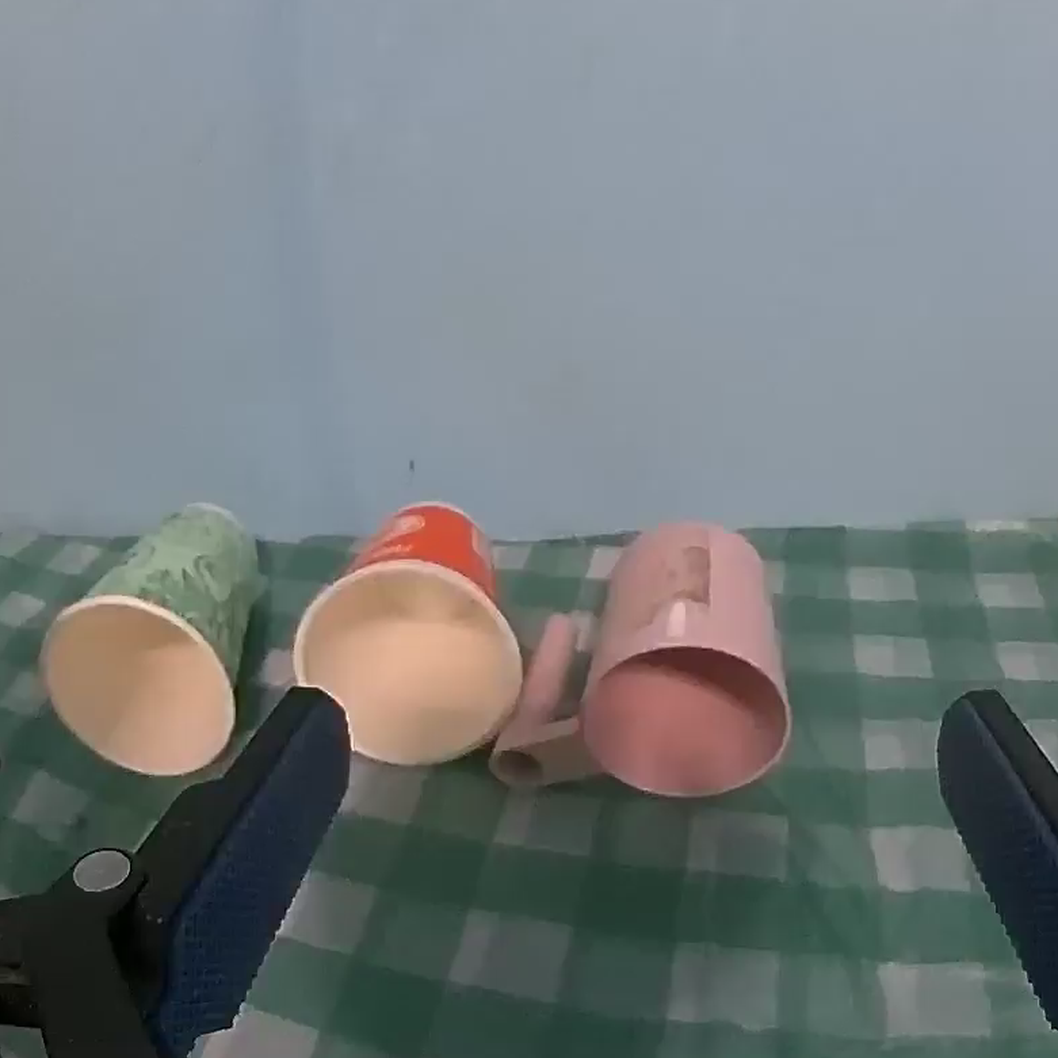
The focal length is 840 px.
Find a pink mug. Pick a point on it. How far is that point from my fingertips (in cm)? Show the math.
Where the fingertips would meet: pixel (655, 712), depth ≈ 12.9 cm
Pink mug: pixel (683, 692), depth ≈ 32.5 cm
Ahead = object depth - fingertip depth = 32.5 - 12.9 = 19.6 cm
Right of the fingertips ≈ 1.3 cm
Down from the fingertips ≈ 4.7 cm
Distance = √(ahead² + right² + down²) = √(19.6² + 1.3² + 4.7²) = 20.2 cm
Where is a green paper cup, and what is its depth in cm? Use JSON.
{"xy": [141, 663], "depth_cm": 32.7}
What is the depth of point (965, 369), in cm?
42.3
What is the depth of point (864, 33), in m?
0.348
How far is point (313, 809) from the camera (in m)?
0.092
